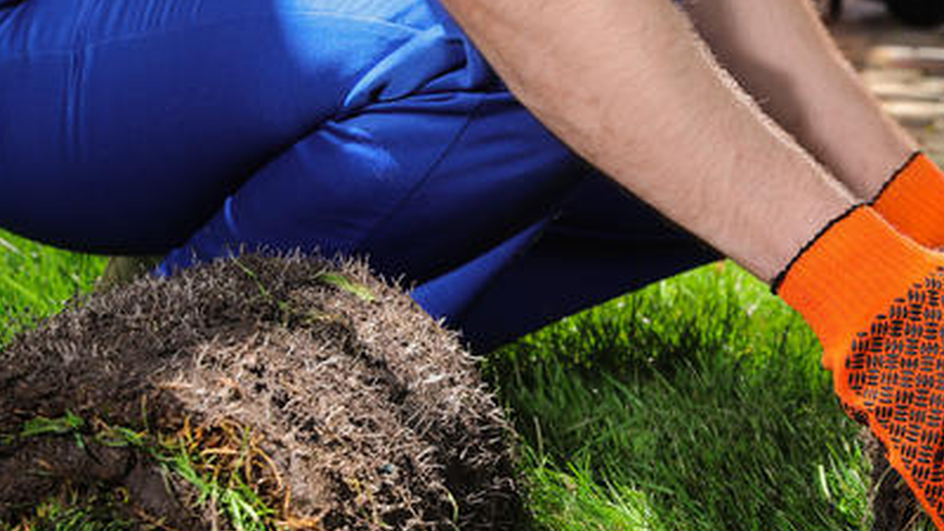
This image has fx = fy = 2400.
What distance is the glove cuff at (x=850, y=274) from the camera at?
=> 4.4 ft
Wider than 0.2 ft? I mean the glove cuff at (x=850, y=274). Answer yes or no.
=> yes
